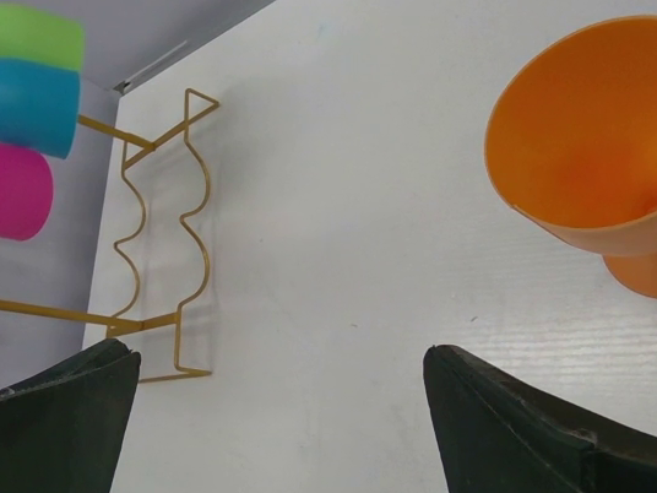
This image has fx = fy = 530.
How far is the orange goblet from my fingertips?
Answer: My estimate: 20.5 centimetres.
